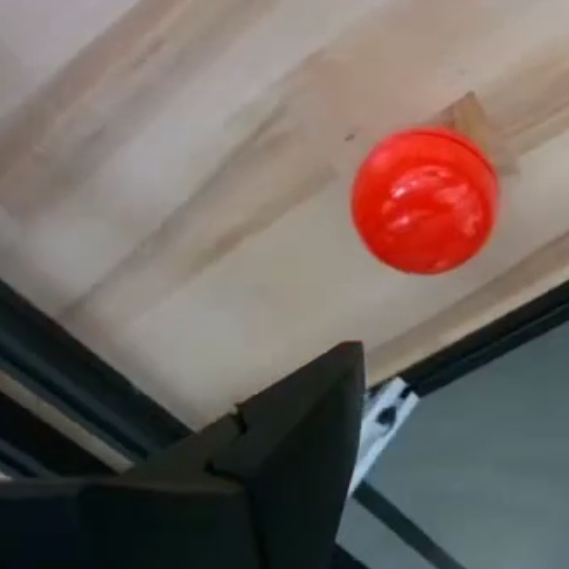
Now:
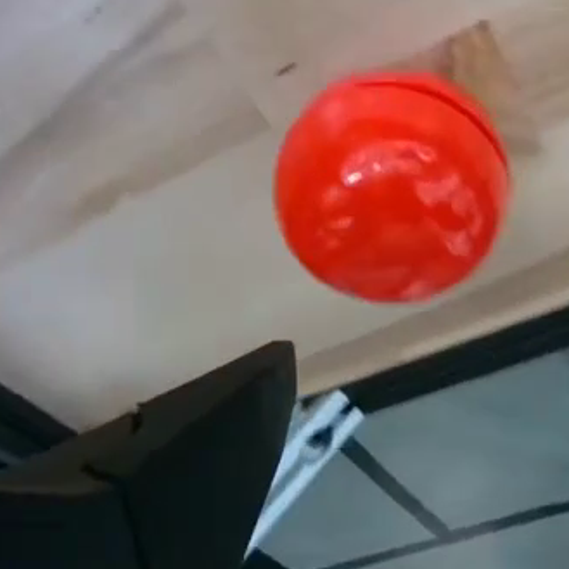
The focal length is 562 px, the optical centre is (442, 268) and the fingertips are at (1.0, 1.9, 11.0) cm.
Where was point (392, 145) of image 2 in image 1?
[422, 169]
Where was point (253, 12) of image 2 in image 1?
[329, 104]
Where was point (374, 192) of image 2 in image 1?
[413, 200]
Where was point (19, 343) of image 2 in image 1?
[163, 361]
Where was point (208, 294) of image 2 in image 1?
[297, 308]
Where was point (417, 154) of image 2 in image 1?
[438, 173]
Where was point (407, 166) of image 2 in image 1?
[433, 181]
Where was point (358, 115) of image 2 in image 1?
[400, 154]
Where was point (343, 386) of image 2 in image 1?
[400, 373]
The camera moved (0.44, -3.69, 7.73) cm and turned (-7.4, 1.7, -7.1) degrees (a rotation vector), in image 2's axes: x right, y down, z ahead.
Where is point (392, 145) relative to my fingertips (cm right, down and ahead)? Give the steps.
Same point in image 1: (422, 169)
Lens distortion: small
Without the rotation = (422, 169) rotated by (7.4, -1.7, 7.1) degrees = (422, 89)
Parallax in y = 89 − 145 = -56 px
Pixels from centre = 89 − 268 = -179 px
Depth = (focal length × move down − pixels from centre × move ahead) / parallax = (562 × (-3.69) − (-179) × 7.73) / (-56) = (-2073.78 − (-1383.67)) / (-56) = -690.11 / (-56) = 12.3 cm
Right of the camera = (x − centre x) × depth / focal length = (392 − 442) × 12.3 / 562 = -1.1 cm
Down from the camera = (y − centre y) × depth / focal length = (145 − 268) × 12.3 / 562 = -2.7 cm
Offset = (right, down, depth) − fingertips = (-1.1, -2.7, 12.3) − (1.0, 1.9, 11.0) = (-2.1, -4.6, 1.3) cm
Would closing now pinch that exact spot? no
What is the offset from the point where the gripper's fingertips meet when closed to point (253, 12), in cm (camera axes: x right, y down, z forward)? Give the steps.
Same point in image 1: (329, 104)
Lens distortion: small
Without the rotation = (329, 104) rotated by (7.4, -1.7, 7.1) degrees = (333, 6)
Parallax in x = 333 − 253 = 80 px
Pixels from centre = 333 − 442 = -109 px
Depth = (focal length × move right − pixels from centre × move ahead) / parallax = (562 × 0.44 − (-109) × 7.73) / 80 = (247.28 − (-842.57)) / 80 = 1089.85 / 80 = 13.6 cm
Right of the camera = (x − centre x) × depth / focal length = (253 − 442) × 13.6 / 562 = -4.6 cm
Down from the camera = (y − centre y) × depth / focal length = (12 − 268) × 13.6 / 562 = -6.2 cm
Offset = (right, down, depth) − fingertips = (-4.6, -6.2, 13.6) − (1.0, 1.9, 11.0) = (-5.6, -8.1, 2.6) cm
Would closing now pinch that exact spot? no
